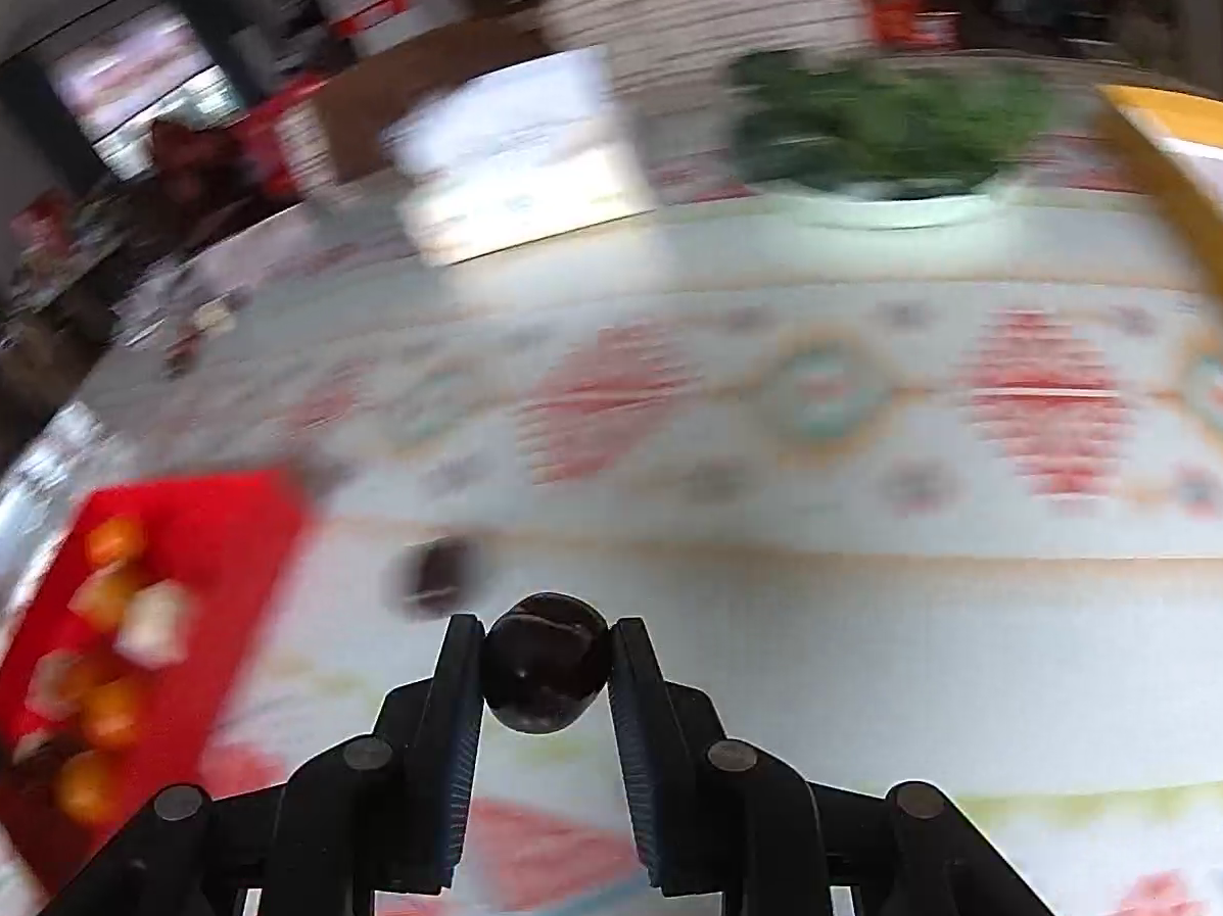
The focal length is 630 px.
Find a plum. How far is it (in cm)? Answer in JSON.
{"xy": [547, 674], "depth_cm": 10.9}
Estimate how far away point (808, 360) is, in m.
0.231
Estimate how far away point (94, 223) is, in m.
2.845
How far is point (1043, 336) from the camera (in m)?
0.186
